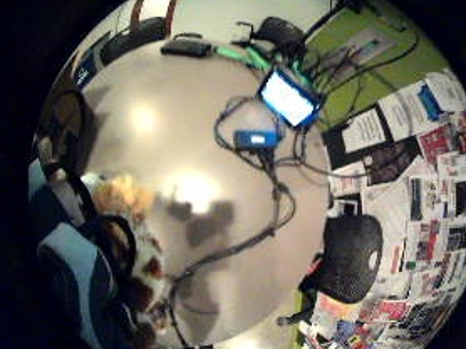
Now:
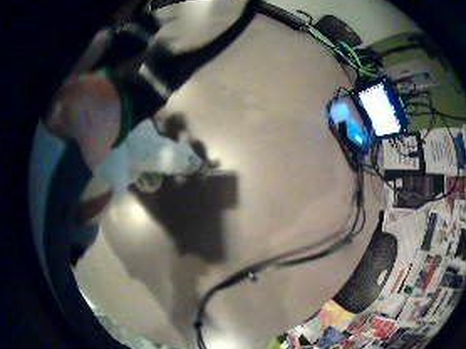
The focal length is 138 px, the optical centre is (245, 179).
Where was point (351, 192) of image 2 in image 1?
[258, 189]
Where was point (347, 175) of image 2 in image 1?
[249, 174]
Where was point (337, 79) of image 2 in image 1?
[244, 88]
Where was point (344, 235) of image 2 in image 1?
[262, 232]
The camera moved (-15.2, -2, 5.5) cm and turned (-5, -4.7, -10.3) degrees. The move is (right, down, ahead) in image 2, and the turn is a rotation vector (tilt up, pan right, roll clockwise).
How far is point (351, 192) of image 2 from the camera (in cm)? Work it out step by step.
Same point in image 1: (258, 189)
Lens distortion: too large to triangulate
Depth by eye ≈ 20.7 cm
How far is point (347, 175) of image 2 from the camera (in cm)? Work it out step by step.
Same point in image 1: (249, 174)
Lens distortion: too large to triangulate
Depth by eye ≈ 20.3 cm
